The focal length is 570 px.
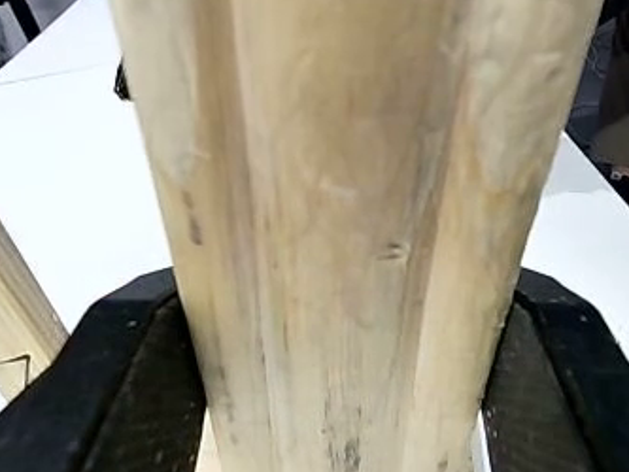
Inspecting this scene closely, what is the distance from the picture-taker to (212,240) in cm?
6.7

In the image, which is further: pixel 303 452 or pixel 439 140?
pixel 303 452

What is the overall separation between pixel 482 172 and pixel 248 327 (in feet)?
0.116

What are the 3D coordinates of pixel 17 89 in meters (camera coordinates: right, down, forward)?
(-0.395, -0.197, 0.799)

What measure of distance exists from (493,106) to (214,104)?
0.091 ft

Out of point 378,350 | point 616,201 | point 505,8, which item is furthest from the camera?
point 616,201

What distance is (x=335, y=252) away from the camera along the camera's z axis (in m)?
0.065

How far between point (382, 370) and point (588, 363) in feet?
0.084

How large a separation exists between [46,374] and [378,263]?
0.038 meters

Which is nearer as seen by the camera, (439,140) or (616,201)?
(439,140)

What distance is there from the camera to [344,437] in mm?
84

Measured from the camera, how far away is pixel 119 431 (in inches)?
2.46

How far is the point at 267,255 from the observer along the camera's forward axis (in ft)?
0.218

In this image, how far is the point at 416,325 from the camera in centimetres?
7.1

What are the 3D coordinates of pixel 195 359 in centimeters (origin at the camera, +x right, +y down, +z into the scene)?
(-1.7, 1.8, 8.5)

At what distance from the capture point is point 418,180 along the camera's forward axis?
0.196 ft

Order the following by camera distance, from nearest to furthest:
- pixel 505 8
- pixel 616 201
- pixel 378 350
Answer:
pixel 505 8 → pixel 378 350 → pixel 616 201

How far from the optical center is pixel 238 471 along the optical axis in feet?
0.320

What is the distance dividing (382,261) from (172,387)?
3.3 cm

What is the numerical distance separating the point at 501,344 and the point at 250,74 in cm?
5.3

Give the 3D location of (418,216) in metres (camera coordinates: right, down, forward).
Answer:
(0.011, -0.002, 0.062)

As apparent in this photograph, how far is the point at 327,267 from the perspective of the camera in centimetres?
6.6
